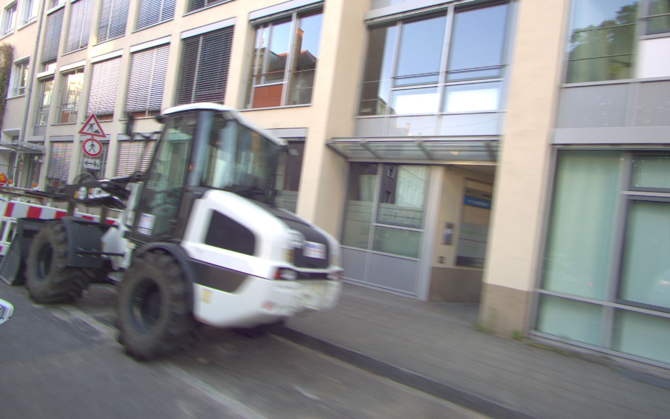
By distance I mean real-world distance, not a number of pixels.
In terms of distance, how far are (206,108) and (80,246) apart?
2323 millimetres

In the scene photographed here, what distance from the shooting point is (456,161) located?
23.6 ft

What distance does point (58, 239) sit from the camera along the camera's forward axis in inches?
162

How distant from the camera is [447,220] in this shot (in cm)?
762

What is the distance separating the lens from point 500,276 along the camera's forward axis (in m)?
5.70

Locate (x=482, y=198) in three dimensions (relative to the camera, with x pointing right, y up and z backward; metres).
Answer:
(3.38, 0.45, -7.99)

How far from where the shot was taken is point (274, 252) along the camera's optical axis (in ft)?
9.78

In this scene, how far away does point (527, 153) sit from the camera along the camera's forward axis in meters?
5.61

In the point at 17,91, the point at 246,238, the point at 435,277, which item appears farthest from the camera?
the point at 17,91

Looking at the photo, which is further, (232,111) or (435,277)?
(435,277)

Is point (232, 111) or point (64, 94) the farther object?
point (64, 94)

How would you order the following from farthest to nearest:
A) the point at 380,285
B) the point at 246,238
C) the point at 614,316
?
the point at 380,285 > the point at 614,316 > the point at 246,238

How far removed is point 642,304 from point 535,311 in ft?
4.51

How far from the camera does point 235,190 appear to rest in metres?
3.80

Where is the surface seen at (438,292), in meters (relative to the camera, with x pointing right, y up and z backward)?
(2.23, -1.55, -7.57)

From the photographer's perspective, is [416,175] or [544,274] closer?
[544,274]

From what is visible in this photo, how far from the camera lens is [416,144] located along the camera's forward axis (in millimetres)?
6612

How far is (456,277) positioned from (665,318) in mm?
3504

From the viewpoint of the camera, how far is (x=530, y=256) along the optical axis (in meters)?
5.49

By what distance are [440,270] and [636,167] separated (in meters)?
3.75

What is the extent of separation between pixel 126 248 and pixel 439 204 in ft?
19.3

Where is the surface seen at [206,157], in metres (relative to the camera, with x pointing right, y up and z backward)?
(-1.31, 0.59, -3.47)

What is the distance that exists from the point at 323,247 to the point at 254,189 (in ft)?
3.10
